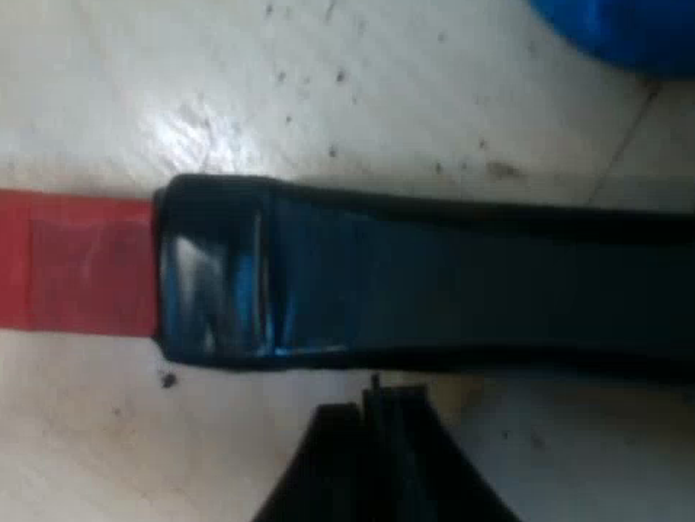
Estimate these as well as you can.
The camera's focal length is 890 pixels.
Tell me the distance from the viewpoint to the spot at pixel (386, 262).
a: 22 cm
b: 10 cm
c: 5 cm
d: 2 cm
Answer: b
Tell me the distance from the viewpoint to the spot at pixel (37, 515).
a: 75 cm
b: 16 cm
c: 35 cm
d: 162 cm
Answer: b
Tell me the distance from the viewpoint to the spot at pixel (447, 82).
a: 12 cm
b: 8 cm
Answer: a
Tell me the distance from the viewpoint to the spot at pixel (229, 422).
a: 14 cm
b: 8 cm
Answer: a
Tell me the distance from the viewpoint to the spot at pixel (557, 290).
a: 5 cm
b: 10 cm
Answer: b
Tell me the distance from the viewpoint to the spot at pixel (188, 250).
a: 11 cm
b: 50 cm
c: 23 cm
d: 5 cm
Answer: a
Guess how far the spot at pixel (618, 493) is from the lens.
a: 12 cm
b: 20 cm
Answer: a
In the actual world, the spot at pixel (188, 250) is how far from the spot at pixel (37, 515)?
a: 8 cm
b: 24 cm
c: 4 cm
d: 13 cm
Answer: a
